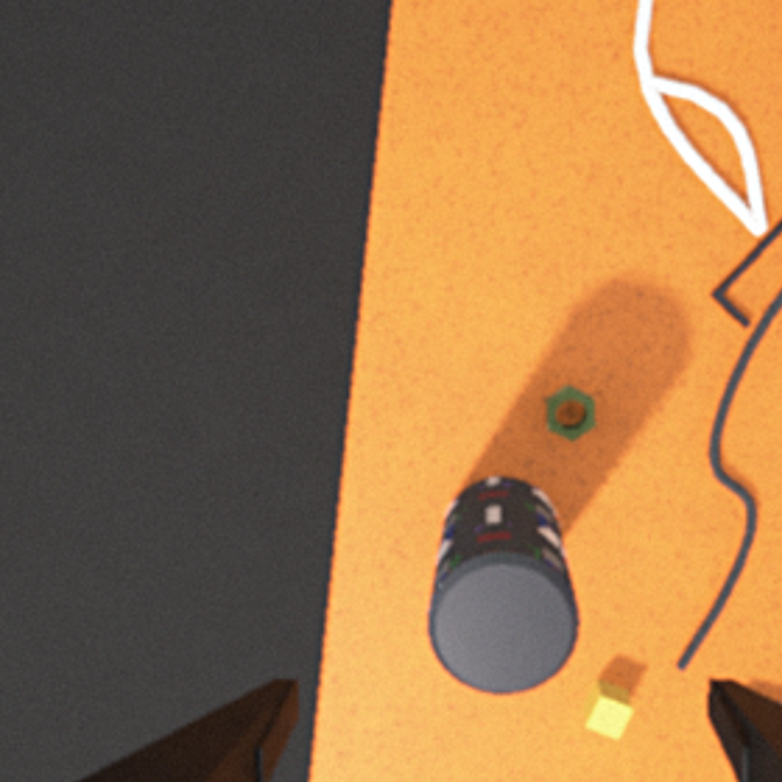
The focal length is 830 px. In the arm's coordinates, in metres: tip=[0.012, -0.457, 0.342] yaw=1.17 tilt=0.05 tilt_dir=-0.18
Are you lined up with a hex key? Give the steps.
Hex key: at (752, 258)
Where the gripper would land: (496, 404)
Error right in the picture ≈ 0.137 m
Error up in the picture ≈ 0.080 m
Picture right, in the arm's axes = (cos(yaw), sin(yaw)) = (cos(1.17), sin(1.17)) = (0.390, 0.921)
Picture up, in the arm's axes = (-sin(yaw), cos(yaw)) = (-0.921, 0.390)
Move = error right × picture right + error up × picture up = 0.137 × (0.390, 0.921) + 0.080 × (-0.921, 0.390) = (-0.020, 0.157) m
Target = tip + move = (0.012, -0.457) + (-0.020, 0.157) = (-0.008, -0.300) m
Distance to move = √((-0.020)² + 0.157²) = 0.158 m
Lined up (within 0.02 m)? 0.158 ≥ 0.02, so no
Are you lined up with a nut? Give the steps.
Nut: at (571, 428)
Where the gripper would land: (496, 404)
Error right in the picture ≈ 0.041 m
Error up in the picture ≈ -0.012 m
Picture right, in the arm's axes = (cos(yaw), sin(yaw)) = (cos(1.17), sin(1.17)) = (0.390, 0.921)
Picture up, in the arm's axes = (-sin(yaw), cos(yaw)) = (-0.921, 0.390)
Move = error right × picture right + error up × picture up = 0.041 × (0.390, 0.921) + (-0.012) × (-0.921, 0.390) = (0.027, 0.033) m
Target = tip + move = (0.012, -0.457) + (0.027, 0.033) = (0.039, -0.424) m
Distance to move = √(0.027² + 0.033²) = 0.043 m
Lined up (within 0.02 m)? 0.043 ≥ 0.02, so no
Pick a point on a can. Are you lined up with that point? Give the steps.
Can: at (501, 590)
Where the gripper would land: (496, 404)
Error right in the picture ≈ 0.002 m
Error up in the picture ≈ -0.056 m
Picture right, in the arm's axes = (cos(yaw), sin(yaw)) = (cos(1.17), sin(1.17)) = (0.390, 0.921)
Picture up, in the arm's axes = (-sin(yaw), cos(yaw)) = (-0.921, 0.390)
Move = error right × picture right + error up × picture up = 0.002 × (0.390, 0.921) + (-0.056) × (-0.921, 0.390) = (0.052, -0.020) m
Target = tip + move = (0.012, -0.457) + (0.052, -0.020) = (0.064, -0.477) m
Distance to move = √(0.052² + (-0.020)²) = 0.056 m
Lined up (within 0.02 m)? 0.056 ≥ 0.02, so no
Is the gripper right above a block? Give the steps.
Block: at (607, 707)
Where the gripper would land: (496, 404)
Error right in the picture ≈ 0.062 m
Error up in the picture ≈ -0.172 m
Picture right, in the arm's axes = (cos(yaw), sin(yaw)) = (cos(1.17), sin(1.17)) = (0.390, 0.921)
Picture up, in the arm's axes = (-sin(yaw), cos(yaw)) = (-0.921, 0.390)
Move = error right × picture right + error up × picture up = 0.062 × (0.390, 0.921) + (-0.172) × (-0.921, 0.390) = (0.183, -0.010) m
Target = tip + move = (0.012, -0.457) + (0.183, -0.010) = (0.195, -0.467) m
Distance to move = √(0.183² + (-0.010)²) = 0.183 m
Lined up (within 0.02 m)? 0.183 ≥ 0.02, so no
